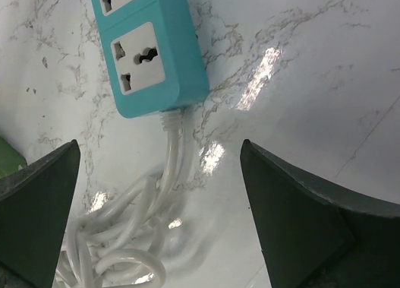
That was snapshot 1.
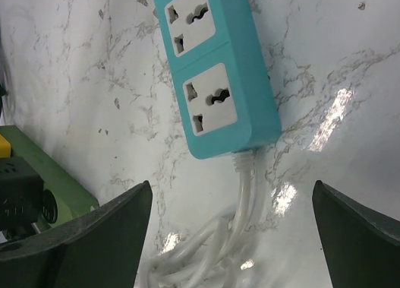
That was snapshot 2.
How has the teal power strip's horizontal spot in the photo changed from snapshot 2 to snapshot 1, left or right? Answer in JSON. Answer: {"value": "left"}
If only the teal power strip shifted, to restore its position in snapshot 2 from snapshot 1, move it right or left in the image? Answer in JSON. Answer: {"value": "right"}
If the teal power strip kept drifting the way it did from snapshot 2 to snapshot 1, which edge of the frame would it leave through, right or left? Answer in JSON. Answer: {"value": "left"}
